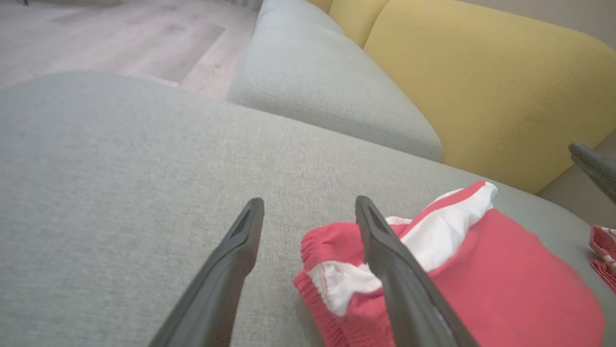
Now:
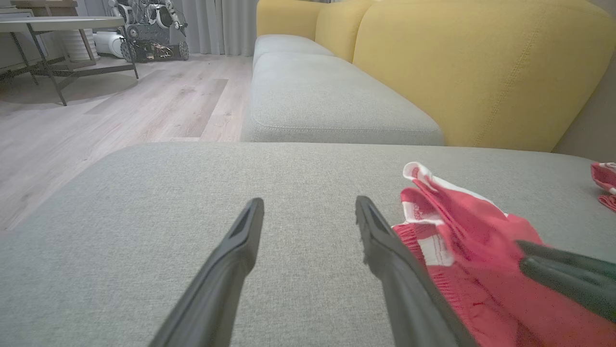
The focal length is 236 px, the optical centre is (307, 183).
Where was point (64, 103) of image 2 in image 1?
[26, 2]
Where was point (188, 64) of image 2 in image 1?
[185, 0]
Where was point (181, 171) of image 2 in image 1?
[139, 120]
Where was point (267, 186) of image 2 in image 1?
[253, 170]
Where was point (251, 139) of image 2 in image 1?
[240, 101]
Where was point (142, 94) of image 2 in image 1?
[123, 16]
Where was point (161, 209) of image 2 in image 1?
[94, 170]
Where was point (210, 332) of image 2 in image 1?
on the gripper
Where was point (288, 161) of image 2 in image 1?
[284, 142]
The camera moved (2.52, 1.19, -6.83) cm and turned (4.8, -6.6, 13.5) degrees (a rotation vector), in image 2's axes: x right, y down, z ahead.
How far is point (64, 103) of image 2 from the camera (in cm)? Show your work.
Match in image 1: (26, 2)
Lens distortion: too large to triangulate
Depth ≈ 138.4 cm
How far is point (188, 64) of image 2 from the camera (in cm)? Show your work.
Match in image 1: (185, 0)
Lens distortion: too large to triangulate
Depth ≈ 255.9 cm
